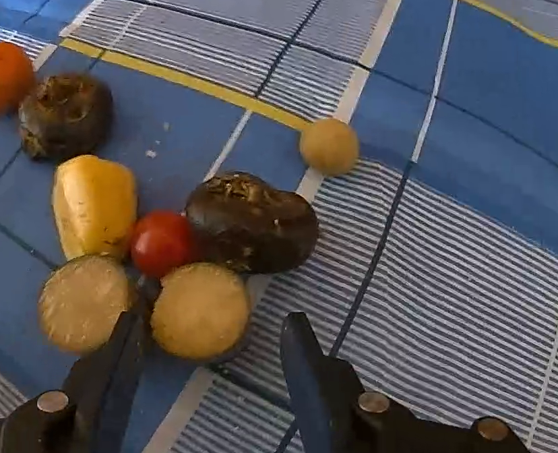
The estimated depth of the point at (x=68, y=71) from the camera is 198 millimeters.
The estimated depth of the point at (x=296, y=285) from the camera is 156 millimeters.
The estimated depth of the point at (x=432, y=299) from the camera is 155 millimeters.
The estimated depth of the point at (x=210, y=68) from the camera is 198 millimeters.
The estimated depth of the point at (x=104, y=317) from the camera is 121 millimeters.
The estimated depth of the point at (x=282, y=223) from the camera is 134 millimeters.
